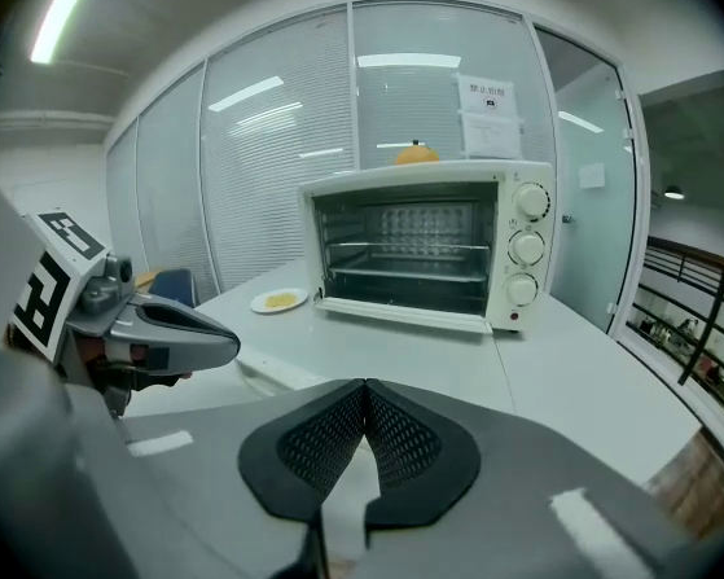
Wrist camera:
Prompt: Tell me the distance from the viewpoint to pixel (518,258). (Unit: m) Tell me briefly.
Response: The depth of pixel (518,258) is 0.220 meters.

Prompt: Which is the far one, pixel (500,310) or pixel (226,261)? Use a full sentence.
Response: In this photo, of pixel (500,310) and pixel (226,261), the more distant one is pixel (226,261).

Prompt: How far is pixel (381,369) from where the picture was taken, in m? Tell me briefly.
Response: The photo places pixel (381,369) at a depth of 0.249 meters.

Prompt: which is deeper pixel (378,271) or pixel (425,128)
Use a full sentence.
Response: Out of pixel (378,271) and pixel (425,128), the one further from the camera is pixel (425,128).

